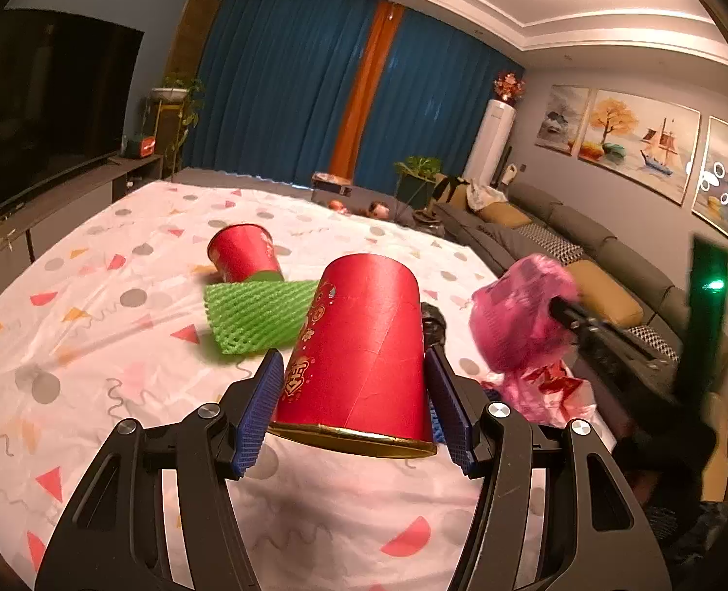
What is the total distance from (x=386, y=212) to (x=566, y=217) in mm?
1695

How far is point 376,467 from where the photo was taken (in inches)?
7.47

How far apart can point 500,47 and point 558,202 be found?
208.5 cm

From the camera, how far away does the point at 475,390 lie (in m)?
0.088

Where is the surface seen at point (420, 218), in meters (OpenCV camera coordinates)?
(0.207, -0.279, 1.045)

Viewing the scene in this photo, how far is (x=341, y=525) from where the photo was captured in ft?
0.473

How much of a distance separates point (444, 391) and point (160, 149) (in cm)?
243.4

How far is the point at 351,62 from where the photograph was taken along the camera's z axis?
95.48 inches

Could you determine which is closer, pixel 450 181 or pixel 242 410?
pixel 242 410

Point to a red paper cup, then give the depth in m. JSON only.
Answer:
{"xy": [358, 355], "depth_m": 0.104}

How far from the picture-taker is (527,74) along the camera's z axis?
2.542 m

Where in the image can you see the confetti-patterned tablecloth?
(90,360)

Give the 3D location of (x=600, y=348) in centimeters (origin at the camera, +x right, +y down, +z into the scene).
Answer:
(12.5, 2.9, 11.9)

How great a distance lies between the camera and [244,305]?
9.25 inches

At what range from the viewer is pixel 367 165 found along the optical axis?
3.091 meters

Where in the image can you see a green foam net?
(256, 312)

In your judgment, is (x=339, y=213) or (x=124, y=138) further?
(x=124, y=138)

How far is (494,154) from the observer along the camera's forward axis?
2.893m

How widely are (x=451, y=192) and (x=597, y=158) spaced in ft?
4.953
